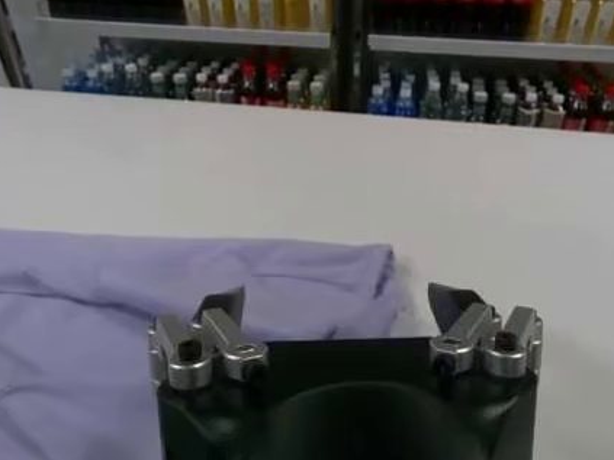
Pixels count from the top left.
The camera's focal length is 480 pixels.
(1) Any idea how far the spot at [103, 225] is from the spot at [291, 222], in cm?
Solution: Straight line: 16.3 cm.
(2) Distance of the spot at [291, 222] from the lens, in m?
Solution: Close to 0.432 m.
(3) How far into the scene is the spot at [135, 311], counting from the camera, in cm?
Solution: Looks like 34.9 cm.
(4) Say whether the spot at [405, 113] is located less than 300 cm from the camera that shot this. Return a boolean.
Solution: True
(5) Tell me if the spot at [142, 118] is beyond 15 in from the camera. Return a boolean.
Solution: True
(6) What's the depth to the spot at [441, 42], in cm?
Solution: It's 125.6 cm away.
